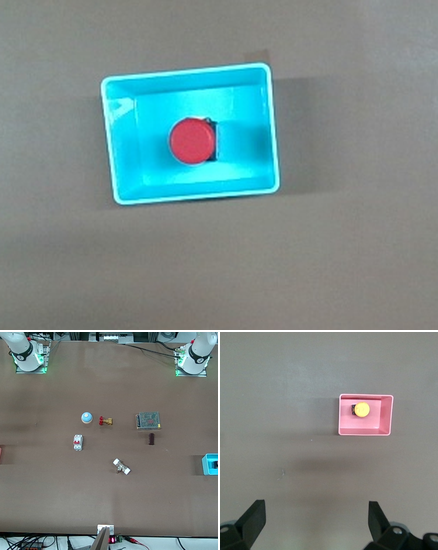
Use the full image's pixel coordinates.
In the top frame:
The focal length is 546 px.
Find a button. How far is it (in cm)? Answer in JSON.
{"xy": [194, 139], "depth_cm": 45.3}
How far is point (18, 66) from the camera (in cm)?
52.9
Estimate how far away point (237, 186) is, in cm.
50.0
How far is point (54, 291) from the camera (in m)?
0.56
